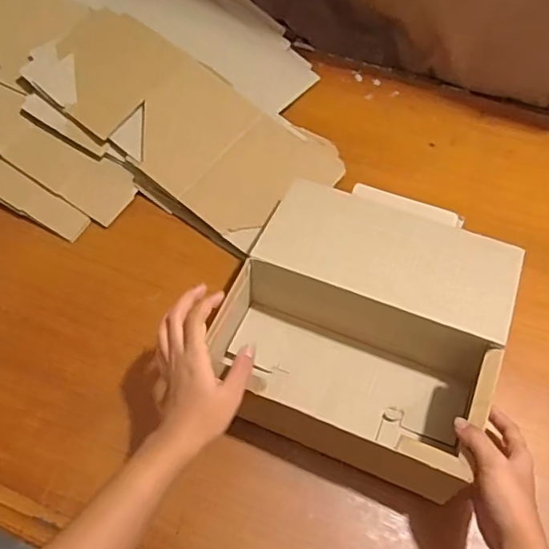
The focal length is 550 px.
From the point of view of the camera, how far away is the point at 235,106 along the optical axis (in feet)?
2.470

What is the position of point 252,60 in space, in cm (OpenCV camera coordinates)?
(-3.2, -30.9, 82.5)

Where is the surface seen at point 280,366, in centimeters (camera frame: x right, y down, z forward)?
(0.7, 10.6, 63.3)

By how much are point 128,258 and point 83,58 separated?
296 mm

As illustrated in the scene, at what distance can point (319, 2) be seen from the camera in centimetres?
90.8

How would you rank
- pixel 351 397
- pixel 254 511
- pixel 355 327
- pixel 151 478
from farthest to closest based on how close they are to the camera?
pixel 355 327, pixel 351 397, pixel 254 511, pixel 151 478

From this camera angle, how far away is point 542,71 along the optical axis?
2.475ft

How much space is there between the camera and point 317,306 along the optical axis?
677 millimetres

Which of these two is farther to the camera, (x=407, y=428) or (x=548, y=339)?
(x=548, y=339)

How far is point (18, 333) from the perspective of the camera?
25.67 inches

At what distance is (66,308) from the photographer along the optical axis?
26.37 inches

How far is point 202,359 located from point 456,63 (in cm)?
57.7

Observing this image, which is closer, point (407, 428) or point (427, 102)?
point (407, 428)

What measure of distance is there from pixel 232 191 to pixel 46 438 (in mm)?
366

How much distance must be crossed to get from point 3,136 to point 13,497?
1.511ft

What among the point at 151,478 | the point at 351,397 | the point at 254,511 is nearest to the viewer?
the point at 151,478

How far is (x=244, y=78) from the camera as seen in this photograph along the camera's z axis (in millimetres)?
802

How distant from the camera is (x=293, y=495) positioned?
1.826ft

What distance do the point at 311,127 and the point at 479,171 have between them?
23.3 cm

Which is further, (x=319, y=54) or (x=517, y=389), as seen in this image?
(x=319, y=54)

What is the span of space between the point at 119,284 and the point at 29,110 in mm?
276

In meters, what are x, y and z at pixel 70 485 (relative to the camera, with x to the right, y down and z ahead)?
(-0.212, 0.220, 0.557)

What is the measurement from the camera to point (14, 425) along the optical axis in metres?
0.588
